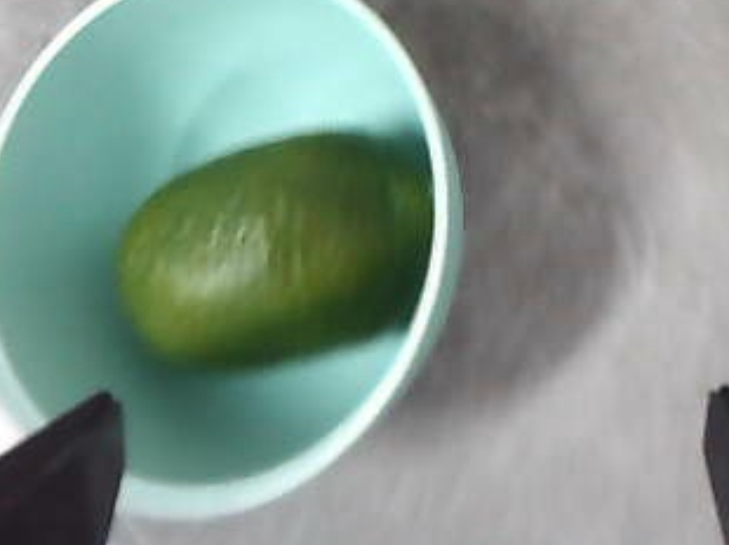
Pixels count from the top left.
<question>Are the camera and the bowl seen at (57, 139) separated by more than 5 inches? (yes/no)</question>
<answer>yes</answer>
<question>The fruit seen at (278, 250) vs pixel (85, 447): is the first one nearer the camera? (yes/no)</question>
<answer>no</answer>
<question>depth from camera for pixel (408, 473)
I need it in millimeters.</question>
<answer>271 millimeters</answer>
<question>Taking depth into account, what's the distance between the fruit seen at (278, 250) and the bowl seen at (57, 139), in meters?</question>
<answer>0.071 meters</answer>
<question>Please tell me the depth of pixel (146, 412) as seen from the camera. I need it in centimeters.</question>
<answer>26.1 centimeters</answer>
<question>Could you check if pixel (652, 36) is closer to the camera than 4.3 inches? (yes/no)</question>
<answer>no</answer>
